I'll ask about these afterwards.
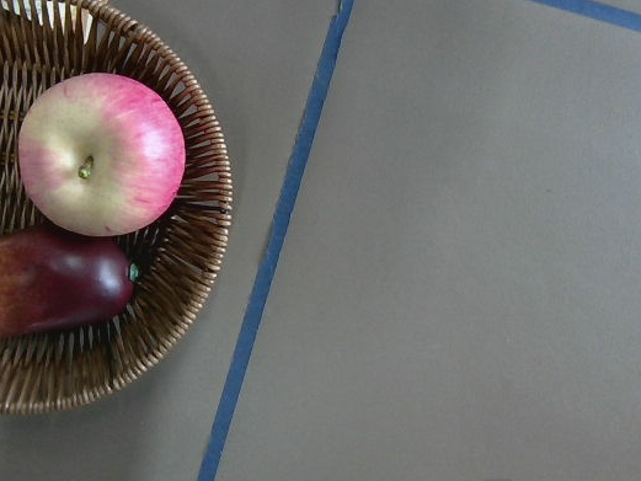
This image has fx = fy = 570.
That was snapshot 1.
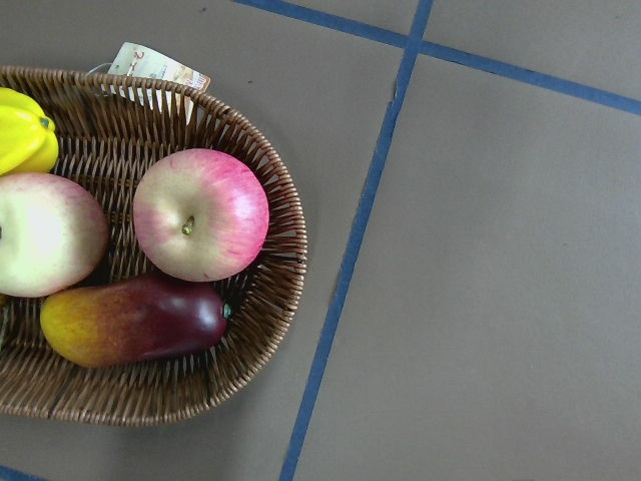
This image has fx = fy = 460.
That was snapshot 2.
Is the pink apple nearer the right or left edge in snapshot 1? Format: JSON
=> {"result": "left"}
